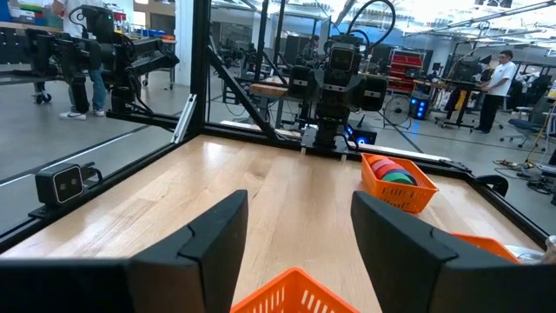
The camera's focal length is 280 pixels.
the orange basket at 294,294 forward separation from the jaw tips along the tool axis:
100mm.
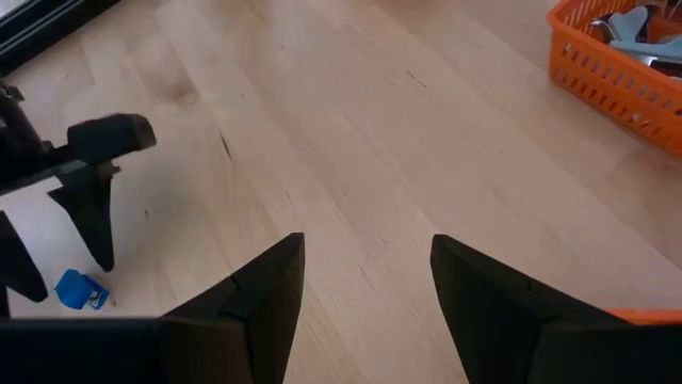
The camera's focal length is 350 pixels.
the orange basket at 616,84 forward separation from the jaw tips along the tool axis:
127mm.
